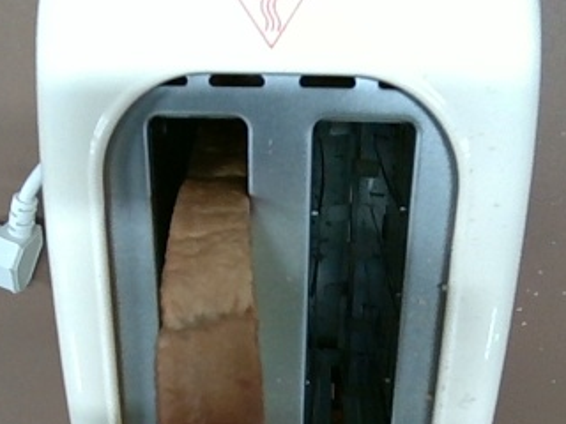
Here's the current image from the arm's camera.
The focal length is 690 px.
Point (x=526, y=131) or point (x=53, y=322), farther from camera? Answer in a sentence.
I think point (x=53, y=322).
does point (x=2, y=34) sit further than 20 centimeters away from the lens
Yes.
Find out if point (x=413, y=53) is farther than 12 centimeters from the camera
Yes.
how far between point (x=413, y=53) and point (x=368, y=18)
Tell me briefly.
~1.3 centimeters
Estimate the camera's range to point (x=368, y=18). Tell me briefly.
Approximately 15.9 centimeters.
